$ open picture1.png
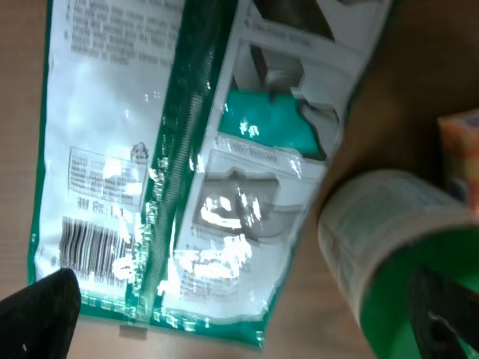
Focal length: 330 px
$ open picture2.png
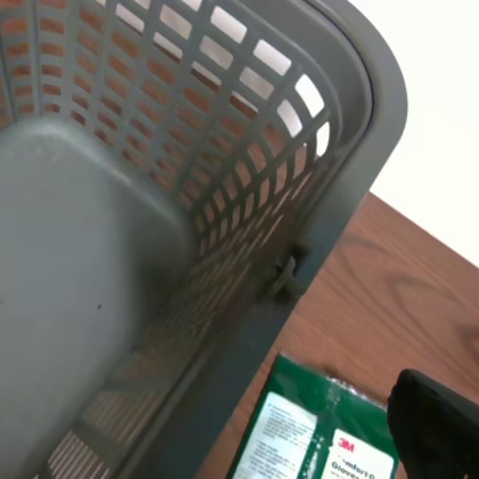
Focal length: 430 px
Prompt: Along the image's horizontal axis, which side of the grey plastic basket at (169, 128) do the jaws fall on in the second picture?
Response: right

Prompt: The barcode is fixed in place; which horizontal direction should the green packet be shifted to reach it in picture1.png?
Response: left

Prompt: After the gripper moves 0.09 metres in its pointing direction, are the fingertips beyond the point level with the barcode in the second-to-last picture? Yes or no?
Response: yes

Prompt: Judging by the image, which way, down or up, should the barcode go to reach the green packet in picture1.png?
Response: up

